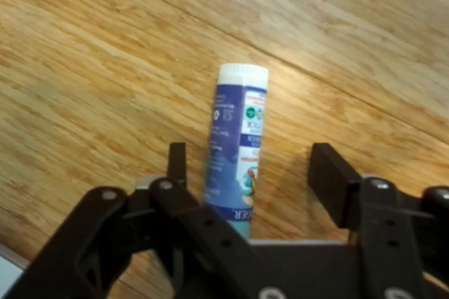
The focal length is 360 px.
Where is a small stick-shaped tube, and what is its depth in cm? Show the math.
Pixel: (234, 144)
Opposite edges: (208, 146), (259, 152)
Apparent size = sqrt((259 - 208)^2 + (152 - 146)^2) = 51 px
Real size ≈ 2.4 cm
Distance = focal length * real size / apparent size = 360 * 2.4 / 51 = 16.9 cm
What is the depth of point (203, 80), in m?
0.182
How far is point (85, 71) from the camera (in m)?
0.192
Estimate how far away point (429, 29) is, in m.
0.166
